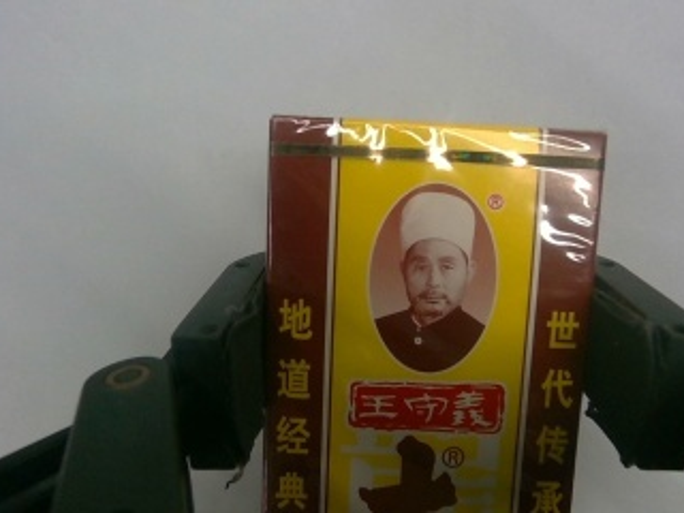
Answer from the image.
- nearer the camera, point [336, 60] or point [531, 370]: Point [531, 370].
- greater camera distance (point [529, 105], the yellow-and-maroon box @ [437, 321]): Point [529, 105].
- point [296, 129] observed depth: 3.0 inches.
- point [511, 101] distance from lens: 5.4 inches.
- depth of point [488, 383]: 3.1 inches.
- point [511, 479] distance from viewpoint: 3.2 inches.
